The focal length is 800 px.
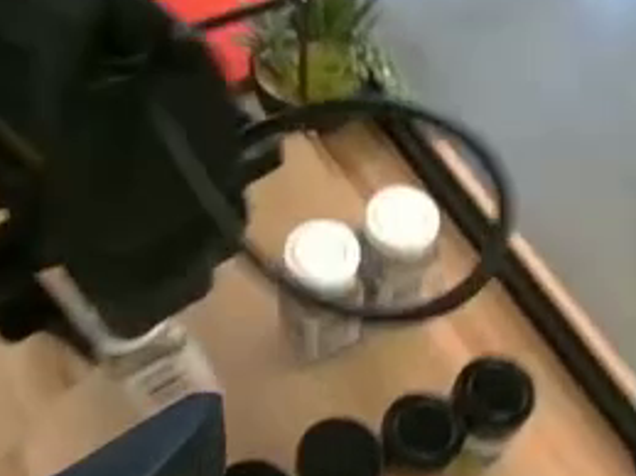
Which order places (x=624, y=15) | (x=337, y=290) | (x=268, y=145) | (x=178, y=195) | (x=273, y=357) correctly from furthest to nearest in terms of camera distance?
1. (x=624, y=15)
2. (x=273, y=357)
3. (x=337, y=290)
4. (x=268, y=145)
5. (x=178, y=195)

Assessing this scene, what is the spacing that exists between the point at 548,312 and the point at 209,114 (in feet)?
1.421

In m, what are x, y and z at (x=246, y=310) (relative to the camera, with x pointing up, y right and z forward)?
(-0.052, -0.050, 0.564)

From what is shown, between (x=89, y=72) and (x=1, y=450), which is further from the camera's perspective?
(x=1, y=450)

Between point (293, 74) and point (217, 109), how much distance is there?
0.431 meters

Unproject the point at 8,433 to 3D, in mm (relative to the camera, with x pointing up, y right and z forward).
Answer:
(-137, -215, 556)

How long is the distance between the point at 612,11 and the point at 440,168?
158.5 centimetres

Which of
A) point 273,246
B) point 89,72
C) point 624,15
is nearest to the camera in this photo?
point 89,72

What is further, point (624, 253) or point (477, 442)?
point (624, 253)

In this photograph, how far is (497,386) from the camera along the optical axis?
42.0 cm

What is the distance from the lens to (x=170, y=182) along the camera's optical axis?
0.775 feet

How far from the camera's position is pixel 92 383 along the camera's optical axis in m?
0.577

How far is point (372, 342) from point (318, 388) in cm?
5.1

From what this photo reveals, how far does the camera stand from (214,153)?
244 millimetres

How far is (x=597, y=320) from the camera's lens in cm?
151.4

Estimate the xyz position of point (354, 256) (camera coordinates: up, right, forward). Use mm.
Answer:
(-11, 22, 463)

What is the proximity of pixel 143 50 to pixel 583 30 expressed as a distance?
1964 mm

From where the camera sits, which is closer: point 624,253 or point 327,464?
point 327,464

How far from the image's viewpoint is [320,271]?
45.8cm

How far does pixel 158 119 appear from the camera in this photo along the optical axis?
22.2 centimetres

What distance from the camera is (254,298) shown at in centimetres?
56.9

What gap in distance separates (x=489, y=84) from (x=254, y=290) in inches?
56.50

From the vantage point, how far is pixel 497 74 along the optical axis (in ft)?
6.205
